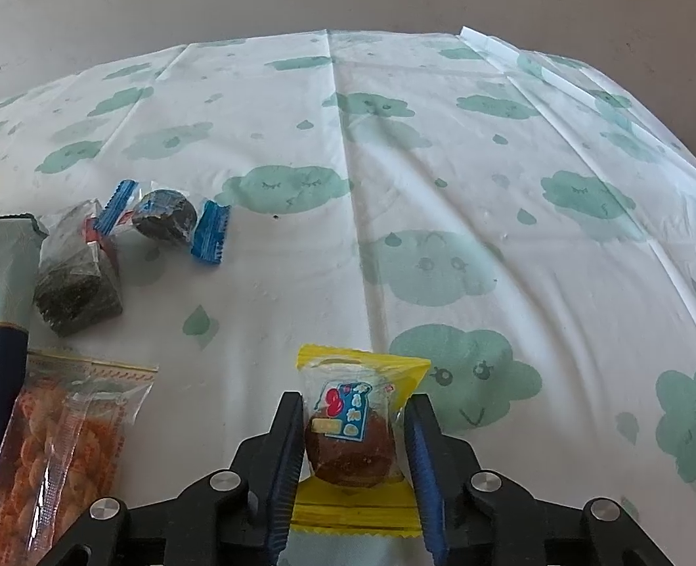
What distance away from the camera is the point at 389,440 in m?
0.101

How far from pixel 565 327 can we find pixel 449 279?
0.179ft

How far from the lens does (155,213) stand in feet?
0.532

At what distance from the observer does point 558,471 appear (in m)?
0.113

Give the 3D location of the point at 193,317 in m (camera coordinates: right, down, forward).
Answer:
(-0.062, 0.013, 0.154)

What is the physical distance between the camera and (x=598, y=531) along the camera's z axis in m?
0.055

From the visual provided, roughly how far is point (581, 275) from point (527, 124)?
0.161m

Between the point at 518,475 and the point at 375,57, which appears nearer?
the point at 518,475

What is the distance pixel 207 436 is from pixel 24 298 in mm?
89

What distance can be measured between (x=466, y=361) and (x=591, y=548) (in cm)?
9.1

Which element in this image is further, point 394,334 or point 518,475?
point 394,334

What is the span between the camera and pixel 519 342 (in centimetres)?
14.7

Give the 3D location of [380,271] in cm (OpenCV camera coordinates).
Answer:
(1.4, -0.5, 17.1)

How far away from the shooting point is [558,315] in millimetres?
156

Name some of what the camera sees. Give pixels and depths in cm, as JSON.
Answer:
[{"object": "yellow-wrapped round cake", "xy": [351, 433], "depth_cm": 9.9}, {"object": "blue-ended round sweet", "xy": [164, 216], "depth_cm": 16.4}]

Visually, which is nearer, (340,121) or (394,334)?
(394,334)

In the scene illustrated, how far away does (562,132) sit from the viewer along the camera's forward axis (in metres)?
0.274

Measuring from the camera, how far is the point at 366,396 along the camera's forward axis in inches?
4.20
